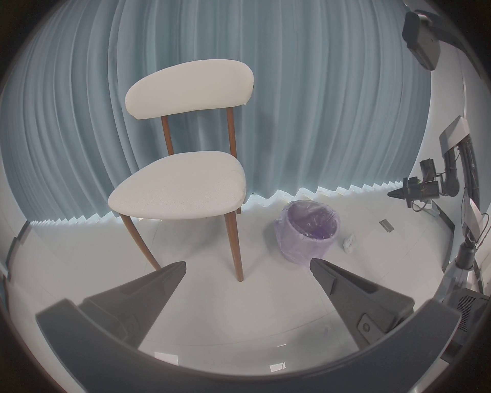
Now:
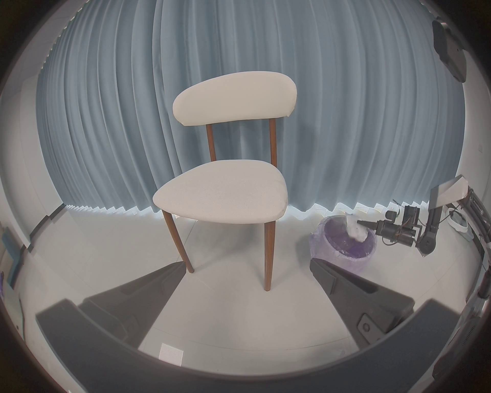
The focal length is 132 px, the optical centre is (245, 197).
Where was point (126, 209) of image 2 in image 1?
[87, 217]
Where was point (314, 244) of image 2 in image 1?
[279, 229]
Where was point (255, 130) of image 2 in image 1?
[214, 121]
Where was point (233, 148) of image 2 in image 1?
[191, 140]
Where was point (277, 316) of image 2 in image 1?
[255, 304]
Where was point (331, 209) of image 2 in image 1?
[293, 194]
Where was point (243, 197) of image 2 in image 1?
[200, 190]
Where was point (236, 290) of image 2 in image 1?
[210, 285]
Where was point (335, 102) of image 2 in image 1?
[294, 91]
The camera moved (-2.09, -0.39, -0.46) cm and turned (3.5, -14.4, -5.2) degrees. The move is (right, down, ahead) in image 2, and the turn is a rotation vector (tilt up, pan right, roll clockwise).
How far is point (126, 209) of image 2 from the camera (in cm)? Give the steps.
Match in image 1: (87, 217)
Lens distortion: too large to triangulate
Depth ≈ 98.4 cm
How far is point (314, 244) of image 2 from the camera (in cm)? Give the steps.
Match in image 1: (279, 229)
Lens distortion: too large to triangulate
Depth ≈ 49.5 cm
